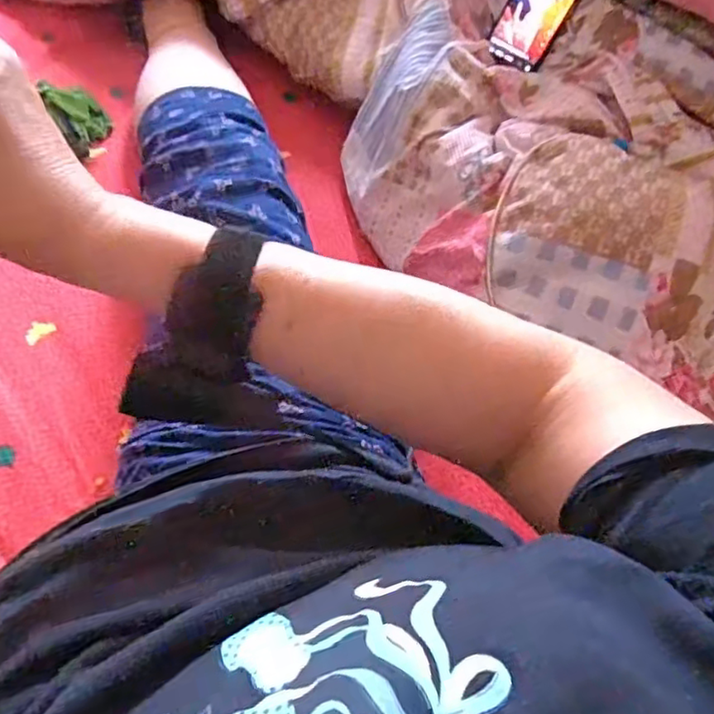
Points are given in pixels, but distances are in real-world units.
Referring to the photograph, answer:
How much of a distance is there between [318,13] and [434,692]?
0.72 metres

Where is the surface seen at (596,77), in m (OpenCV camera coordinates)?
(0.240, -0.280, 0.605)

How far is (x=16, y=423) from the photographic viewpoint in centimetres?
55.1

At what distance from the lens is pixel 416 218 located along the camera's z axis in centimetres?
59.0

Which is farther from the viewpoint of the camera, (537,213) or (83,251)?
(537,213)

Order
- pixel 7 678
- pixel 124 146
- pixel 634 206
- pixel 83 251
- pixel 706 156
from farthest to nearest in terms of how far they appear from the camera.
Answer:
pixel 124 146, pixel 706 156, pixel 634 206, pixel 83 251, pixel 7 678

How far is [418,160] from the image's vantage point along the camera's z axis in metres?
0.58

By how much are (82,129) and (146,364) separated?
1.686ft

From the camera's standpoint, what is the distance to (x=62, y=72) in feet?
2.54

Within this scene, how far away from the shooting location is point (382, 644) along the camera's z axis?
16.6cm

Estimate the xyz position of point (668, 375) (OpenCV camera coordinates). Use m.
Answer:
(0.253, 0.015, 0.489)

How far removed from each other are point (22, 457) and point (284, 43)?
525 millimetres

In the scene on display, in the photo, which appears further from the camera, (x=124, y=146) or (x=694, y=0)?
(x=124, y=146)

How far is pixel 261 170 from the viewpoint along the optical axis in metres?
0.55

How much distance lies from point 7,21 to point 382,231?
591mm

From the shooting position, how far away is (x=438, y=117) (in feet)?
1.87

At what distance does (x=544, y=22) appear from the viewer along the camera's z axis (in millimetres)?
650

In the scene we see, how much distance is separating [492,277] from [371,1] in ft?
1.20

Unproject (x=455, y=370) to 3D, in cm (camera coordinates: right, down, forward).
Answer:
(4.3, 0.6, 27.0)

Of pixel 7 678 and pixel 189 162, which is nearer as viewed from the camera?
pixel 7 678

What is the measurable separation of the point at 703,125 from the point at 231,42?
1.860ft

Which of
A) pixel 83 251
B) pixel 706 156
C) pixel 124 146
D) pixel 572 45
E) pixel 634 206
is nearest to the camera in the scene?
pixel 83 251

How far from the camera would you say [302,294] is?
10.59 inches
